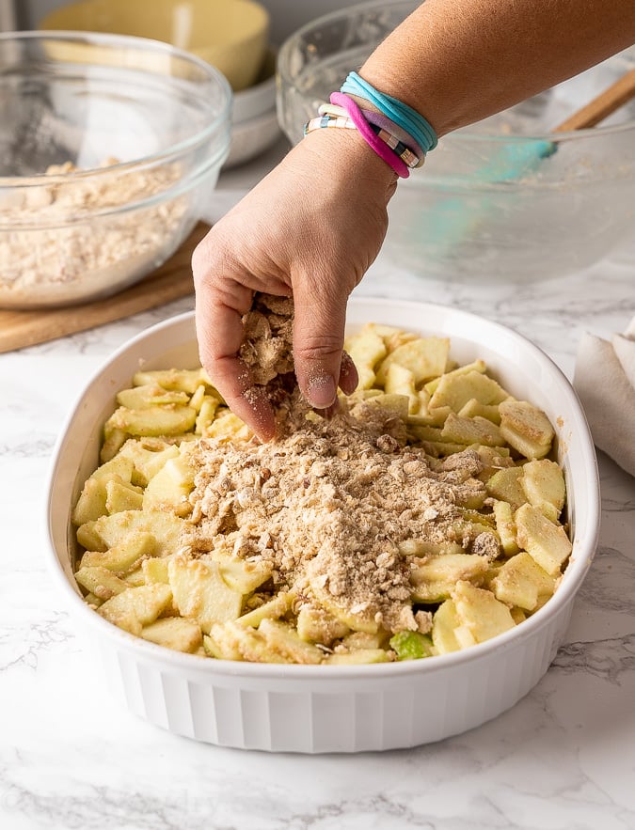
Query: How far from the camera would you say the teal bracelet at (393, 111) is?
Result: 74.0 cm.
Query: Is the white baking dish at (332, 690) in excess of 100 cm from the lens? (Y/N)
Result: N.
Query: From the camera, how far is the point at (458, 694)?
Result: 70.4 cm.
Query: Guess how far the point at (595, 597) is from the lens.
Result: 81.8 cm.
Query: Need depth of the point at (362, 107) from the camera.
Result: 74.5 cm.
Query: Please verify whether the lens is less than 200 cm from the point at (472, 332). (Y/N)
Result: Y.
